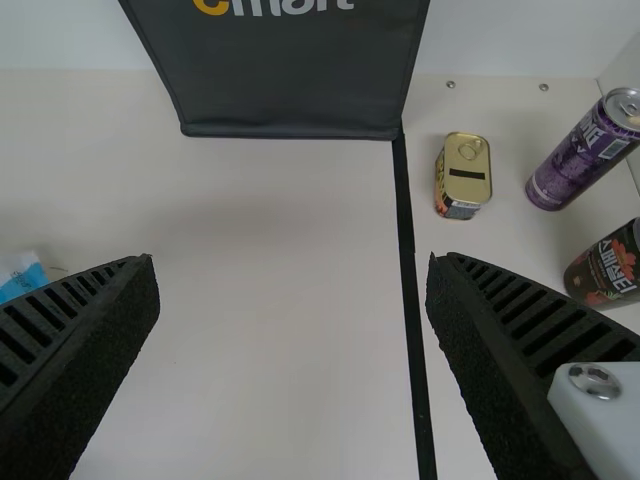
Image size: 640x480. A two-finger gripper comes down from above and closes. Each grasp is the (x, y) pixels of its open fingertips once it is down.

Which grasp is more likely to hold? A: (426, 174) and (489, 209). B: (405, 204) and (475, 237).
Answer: A

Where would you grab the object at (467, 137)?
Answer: [[430, 162], [488, 205]]

